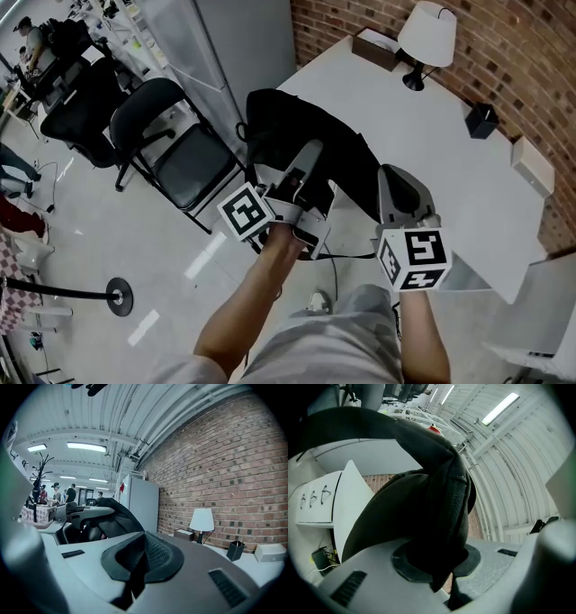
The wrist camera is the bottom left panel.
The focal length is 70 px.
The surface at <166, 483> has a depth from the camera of 108.2cm.
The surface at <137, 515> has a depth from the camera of 91.4cm.
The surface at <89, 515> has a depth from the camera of 13.0cm.
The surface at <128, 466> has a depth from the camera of 234.4cm.
